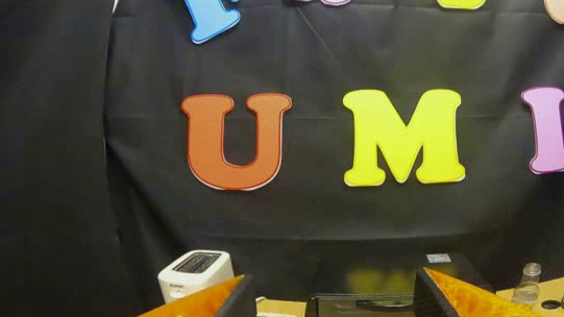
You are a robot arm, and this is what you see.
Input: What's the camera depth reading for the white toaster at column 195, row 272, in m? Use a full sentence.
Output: The camera sees the white toaster at column 195, row 272 at a depth of 0.639 metres.
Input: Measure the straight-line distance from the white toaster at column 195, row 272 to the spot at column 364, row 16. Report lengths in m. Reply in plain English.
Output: Straight-line distance, the white toaster at column 195, row 272 to the spot at column 364, row 16: 0.855 metres.
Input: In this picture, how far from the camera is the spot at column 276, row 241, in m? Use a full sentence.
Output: The estimated depth of the spot at column 276, row 241 from the camera is 0.829 metres.
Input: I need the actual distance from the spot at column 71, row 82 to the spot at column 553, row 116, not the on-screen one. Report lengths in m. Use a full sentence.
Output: The spot at column 553, row 116 lies at a distance from the spot at column 71, row 82 of about 1.316 metres.
